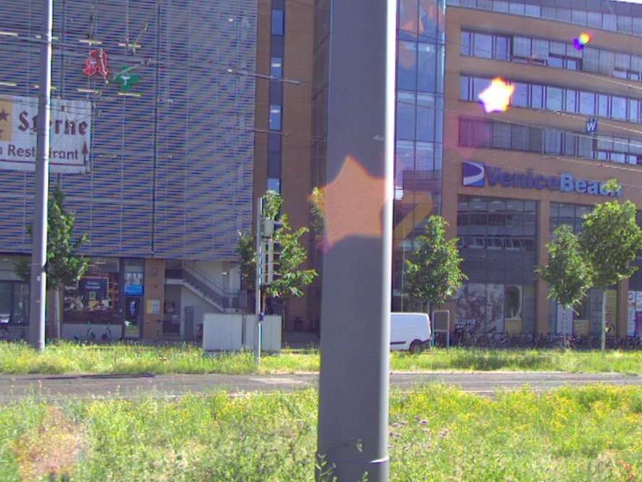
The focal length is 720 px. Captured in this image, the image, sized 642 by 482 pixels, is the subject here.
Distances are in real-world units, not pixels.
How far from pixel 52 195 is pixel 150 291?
758cm

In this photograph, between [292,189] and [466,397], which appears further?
[292,189]

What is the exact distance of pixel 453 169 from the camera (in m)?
53.5

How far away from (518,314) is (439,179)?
11423 mm

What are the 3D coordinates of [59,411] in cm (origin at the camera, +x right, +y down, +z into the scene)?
(-278, 173, 722)

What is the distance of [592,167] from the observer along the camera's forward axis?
190 feet

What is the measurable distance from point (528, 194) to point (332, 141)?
5351 cm

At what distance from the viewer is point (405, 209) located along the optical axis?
1897 inches

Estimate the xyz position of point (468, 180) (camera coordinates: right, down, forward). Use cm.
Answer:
(1044, -406, 5383)

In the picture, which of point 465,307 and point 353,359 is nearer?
point 353,359

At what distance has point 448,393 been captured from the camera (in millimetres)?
11505

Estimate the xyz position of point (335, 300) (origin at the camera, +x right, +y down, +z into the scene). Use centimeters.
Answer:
(9, 36, 449)

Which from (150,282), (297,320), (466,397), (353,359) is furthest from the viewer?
(297,320)

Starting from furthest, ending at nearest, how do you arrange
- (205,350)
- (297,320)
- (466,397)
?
(297,320), (205,350), (466,397)

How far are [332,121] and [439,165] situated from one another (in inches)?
1946

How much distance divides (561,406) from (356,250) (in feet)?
23.8

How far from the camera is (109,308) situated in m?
40.1

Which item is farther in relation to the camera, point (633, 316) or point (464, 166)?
point (633, 316)

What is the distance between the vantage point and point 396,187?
1910 inches

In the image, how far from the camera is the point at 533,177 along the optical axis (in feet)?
183

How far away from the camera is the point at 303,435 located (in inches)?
304

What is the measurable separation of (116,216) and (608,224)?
82.5 feet

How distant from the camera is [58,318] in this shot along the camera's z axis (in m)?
39.1
